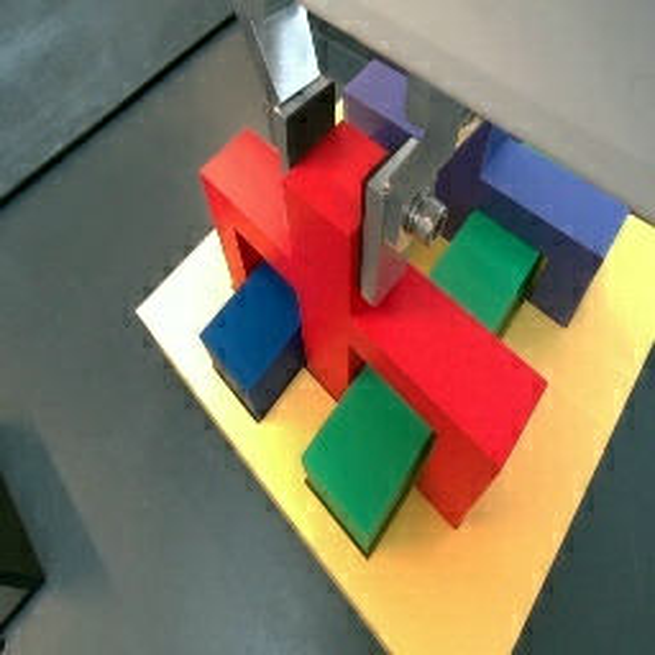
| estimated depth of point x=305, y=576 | 0.223 m |
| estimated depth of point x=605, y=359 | 0.201 m |
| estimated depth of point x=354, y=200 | 0.131 m |
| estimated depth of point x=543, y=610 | 0.206 m |
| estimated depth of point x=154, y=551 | 0.236 m |
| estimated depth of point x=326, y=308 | 0.163 m |
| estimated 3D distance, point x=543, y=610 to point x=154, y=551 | 0.218 m |
